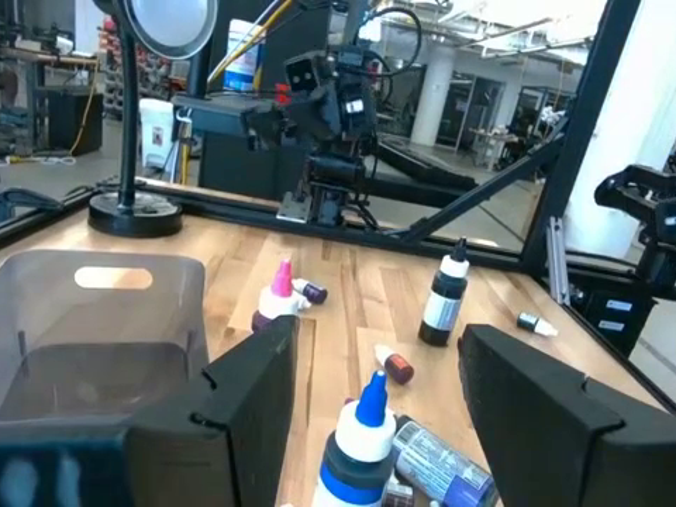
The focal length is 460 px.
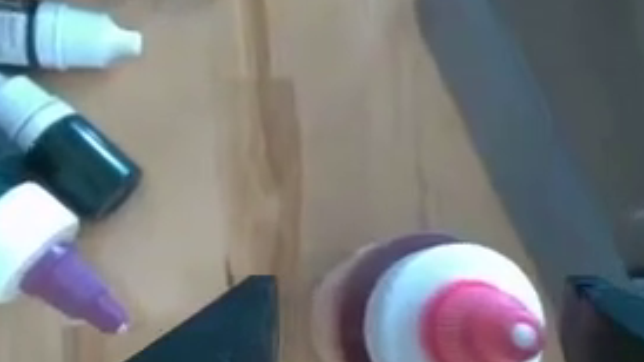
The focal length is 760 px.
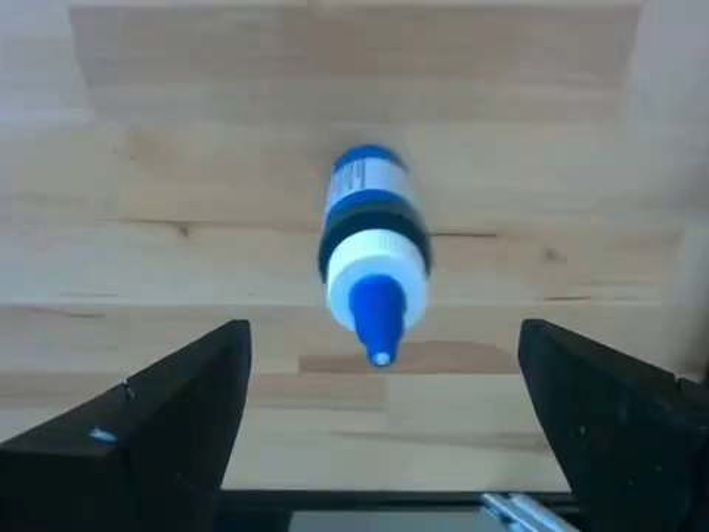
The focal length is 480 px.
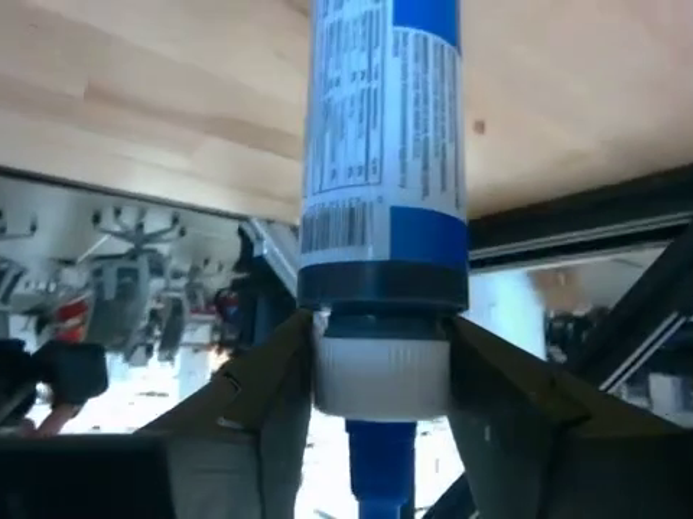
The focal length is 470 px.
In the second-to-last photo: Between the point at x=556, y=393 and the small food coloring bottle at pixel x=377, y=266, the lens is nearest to the point at x=556, y=393.
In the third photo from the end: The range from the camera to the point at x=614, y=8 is 23.5 cm.
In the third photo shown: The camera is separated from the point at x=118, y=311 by 24.5 cm.
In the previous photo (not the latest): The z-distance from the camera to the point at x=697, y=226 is 21.0 cm.
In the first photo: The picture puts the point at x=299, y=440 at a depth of 33.3 cm.
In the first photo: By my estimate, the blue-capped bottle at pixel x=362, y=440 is 21.5 cm from the camera.
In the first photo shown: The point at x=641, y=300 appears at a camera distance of 86.8 cm.
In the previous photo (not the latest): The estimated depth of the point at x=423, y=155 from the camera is 20.1 cm.
